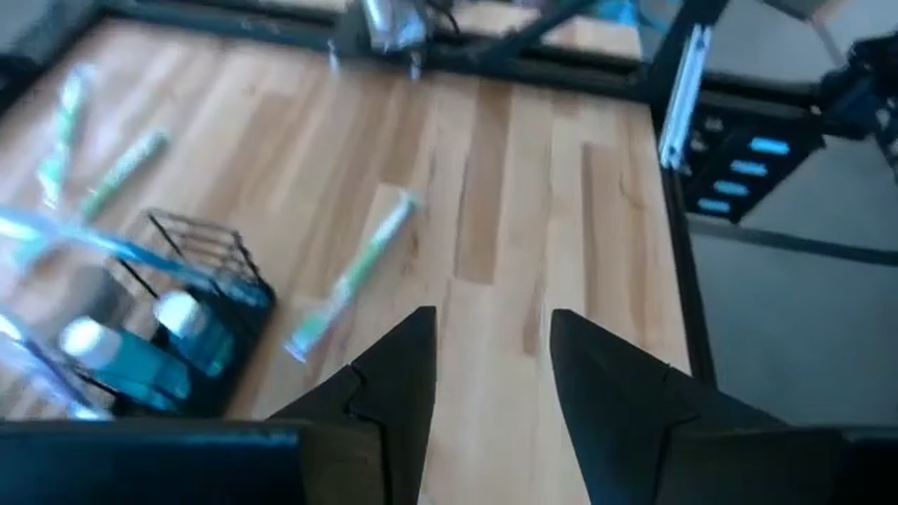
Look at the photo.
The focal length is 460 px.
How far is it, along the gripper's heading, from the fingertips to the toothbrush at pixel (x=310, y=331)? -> about 0.239 meters
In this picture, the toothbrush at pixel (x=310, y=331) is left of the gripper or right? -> left
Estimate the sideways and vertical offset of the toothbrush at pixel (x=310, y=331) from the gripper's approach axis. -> 0.129 meters left, 0.134 meters down
